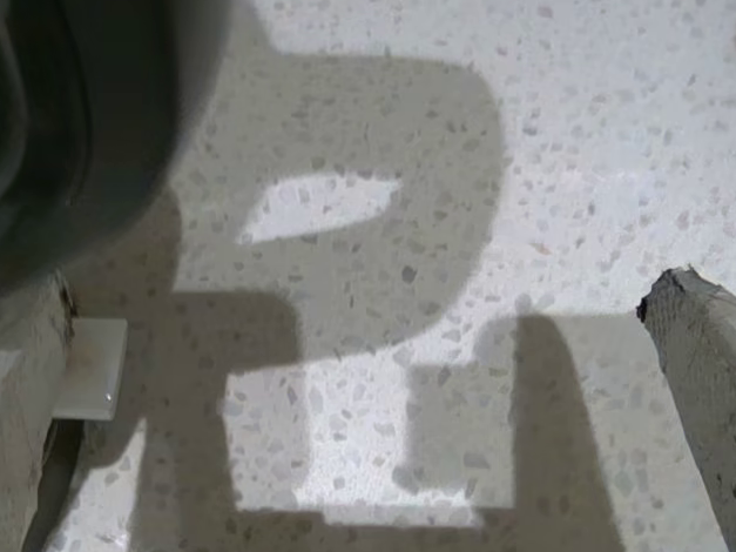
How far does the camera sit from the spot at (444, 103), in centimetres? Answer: Approx. 20.2 centimetres.
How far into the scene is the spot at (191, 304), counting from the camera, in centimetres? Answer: Approx. 17.5 centimetres.
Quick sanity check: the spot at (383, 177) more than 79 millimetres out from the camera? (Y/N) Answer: Y.
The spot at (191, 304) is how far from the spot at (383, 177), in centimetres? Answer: Approx. 5.6 centimetres.
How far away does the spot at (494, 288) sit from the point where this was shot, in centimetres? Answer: Approx. 17.7 centimetres.
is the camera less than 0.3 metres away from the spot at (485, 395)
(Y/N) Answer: Y.
